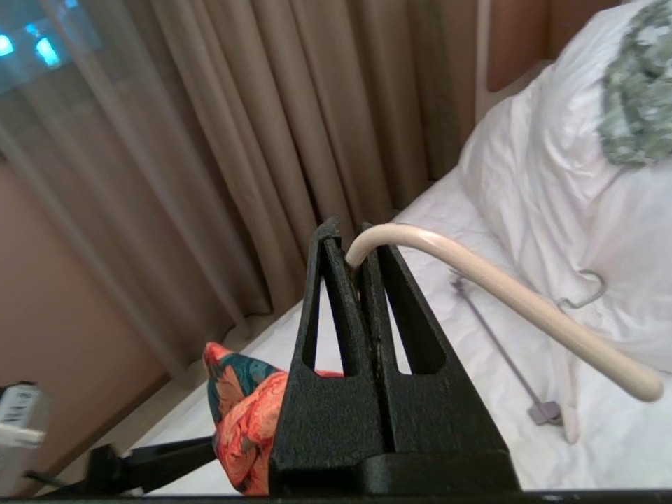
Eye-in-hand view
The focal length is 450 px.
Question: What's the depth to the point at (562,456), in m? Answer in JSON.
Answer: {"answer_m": 0.76}

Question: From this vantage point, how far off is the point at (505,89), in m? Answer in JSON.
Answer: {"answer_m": 1.46}

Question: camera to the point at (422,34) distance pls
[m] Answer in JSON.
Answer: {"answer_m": 1.89}

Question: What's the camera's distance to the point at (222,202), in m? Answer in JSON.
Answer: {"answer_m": 1.69}

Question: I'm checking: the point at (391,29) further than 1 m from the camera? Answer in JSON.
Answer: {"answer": true}

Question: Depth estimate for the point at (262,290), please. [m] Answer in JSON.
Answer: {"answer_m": 1.94}

